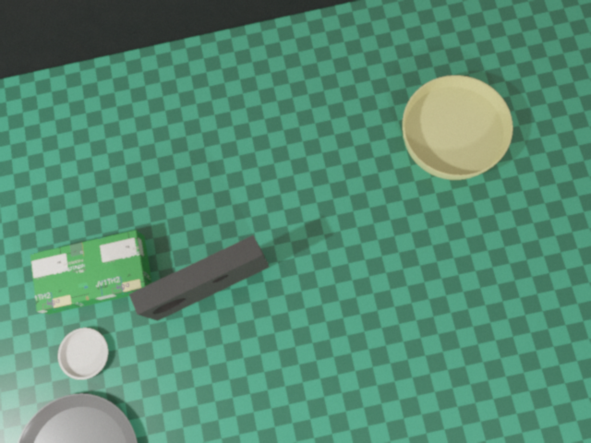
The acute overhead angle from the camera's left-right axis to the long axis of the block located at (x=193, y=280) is 25 degrees.
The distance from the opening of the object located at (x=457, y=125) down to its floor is 0.02 m.
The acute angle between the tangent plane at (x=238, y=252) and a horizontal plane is 0 degrees.
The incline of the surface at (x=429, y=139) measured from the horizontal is 0 degrees.
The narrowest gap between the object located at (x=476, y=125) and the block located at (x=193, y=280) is 0.20 m.
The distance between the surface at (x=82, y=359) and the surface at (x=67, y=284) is 0.08 m.
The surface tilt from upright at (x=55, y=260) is 90 degrees.
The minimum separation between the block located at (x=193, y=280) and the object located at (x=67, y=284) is 0.01 m.
